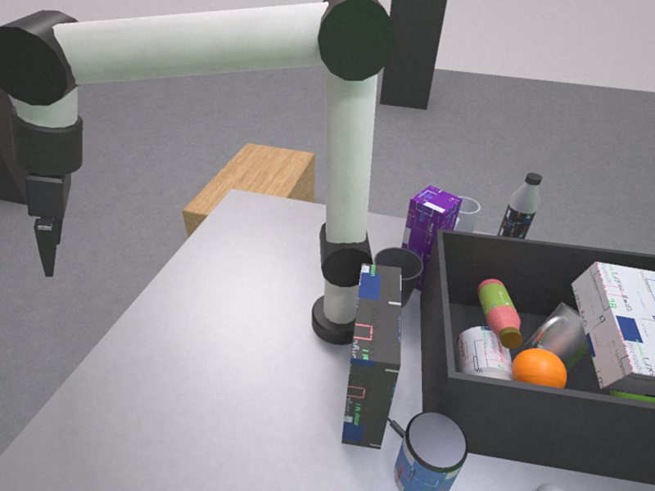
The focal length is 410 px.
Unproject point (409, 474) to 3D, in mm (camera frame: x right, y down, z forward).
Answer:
(100, 277, 502)

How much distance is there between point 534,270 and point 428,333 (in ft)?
0.766

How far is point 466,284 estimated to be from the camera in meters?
0.777

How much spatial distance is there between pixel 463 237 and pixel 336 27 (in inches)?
16.77

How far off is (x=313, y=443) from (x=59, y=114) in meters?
0.537

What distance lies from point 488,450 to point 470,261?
0.307 m

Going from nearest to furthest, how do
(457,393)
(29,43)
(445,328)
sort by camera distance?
(29,43) → (457,393) → (445,328)

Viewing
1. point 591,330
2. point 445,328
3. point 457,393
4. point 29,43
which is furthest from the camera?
point 591,330

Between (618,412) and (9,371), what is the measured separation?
1824 millimetres

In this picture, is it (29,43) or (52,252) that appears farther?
(52,252)

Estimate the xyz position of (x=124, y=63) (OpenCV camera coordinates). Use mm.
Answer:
(-218, -195, 443)

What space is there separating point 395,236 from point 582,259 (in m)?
0.391

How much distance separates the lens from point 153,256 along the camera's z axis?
79.37 inches

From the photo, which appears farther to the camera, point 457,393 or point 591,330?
point 591,330

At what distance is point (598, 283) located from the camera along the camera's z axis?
602 mm

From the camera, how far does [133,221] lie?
2234 mm

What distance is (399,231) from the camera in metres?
0.995

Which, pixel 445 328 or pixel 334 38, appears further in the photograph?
pixel 445 328

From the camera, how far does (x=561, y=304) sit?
2.183ft

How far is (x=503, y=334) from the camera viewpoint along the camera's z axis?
603mm

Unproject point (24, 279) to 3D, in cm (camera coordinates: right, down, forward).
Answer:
(-136.6, 15.3, 186.6)

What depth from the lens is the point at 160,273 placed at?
0.855 meters

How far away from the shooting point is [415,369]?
0.695 metres
